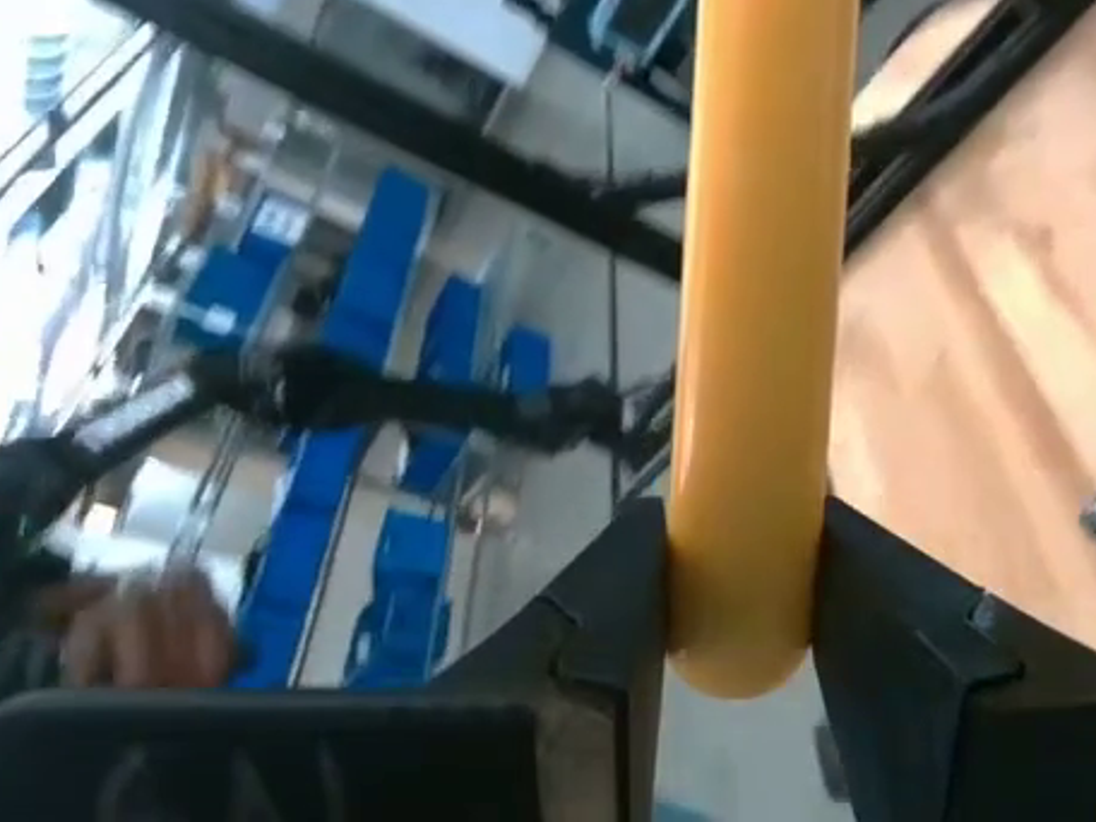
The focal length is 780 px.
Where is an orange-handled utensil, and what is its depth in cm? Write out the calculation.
Location: (758, 270)
Edges: (680, 320), (834, 330)
Size in the image = sqrt((834 - 680)**2 + (330 - 320)**2) = 154 px
Physical size ~ 1.7 cm
Distance from the camera = focal length * physical size / size in the image = 780 * 1.7 / 154 = 8.6 cm
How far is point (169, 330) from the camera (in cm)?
326.5
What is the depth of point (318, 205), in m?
3.830
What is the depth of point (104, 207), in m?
3.596
